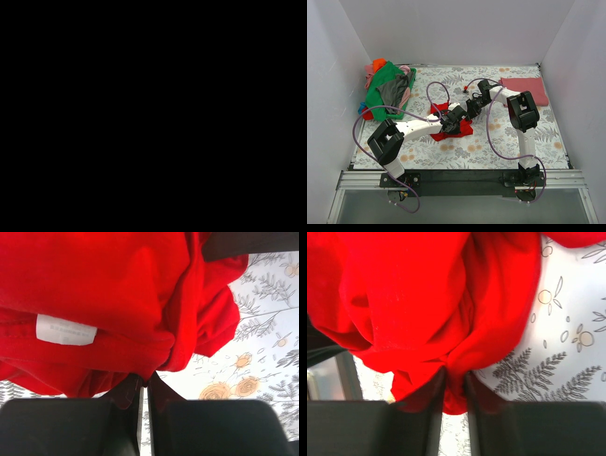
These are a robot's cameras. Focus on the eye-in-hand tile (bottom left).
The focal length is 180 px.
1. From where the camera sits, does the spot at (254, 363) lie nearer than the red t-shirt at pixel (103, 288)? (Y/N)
N
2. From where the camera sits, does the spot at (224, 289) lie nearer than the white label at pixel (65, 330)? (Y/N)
N
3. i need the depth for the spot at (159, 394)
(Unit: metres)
0.083 m
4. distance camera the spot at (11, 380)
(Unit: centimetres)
17.0 cm
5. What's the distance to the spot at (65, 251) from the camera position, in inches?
3.7 in
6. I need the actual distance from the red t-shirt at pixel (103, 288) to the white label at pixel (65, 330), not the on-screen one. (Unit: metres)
0.031 m
